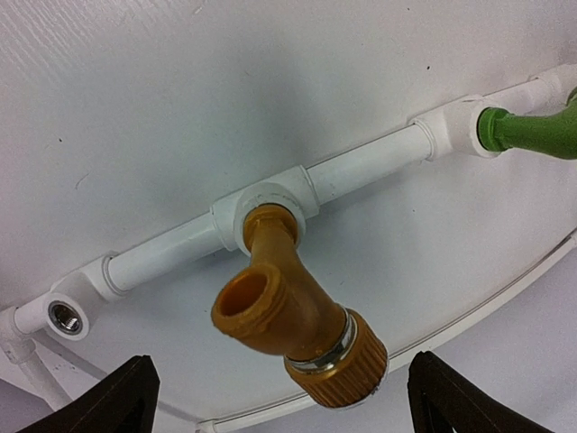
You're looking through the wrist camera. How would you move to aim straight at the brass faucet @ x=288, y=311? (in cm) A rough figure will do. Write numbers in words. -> left by zero centimetres, up by three centimetres
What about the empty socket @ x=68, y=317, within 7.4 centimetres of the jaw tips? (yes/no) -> no
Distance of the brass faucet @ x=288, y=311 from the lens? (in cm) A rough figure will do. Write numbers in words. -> seven centimetres
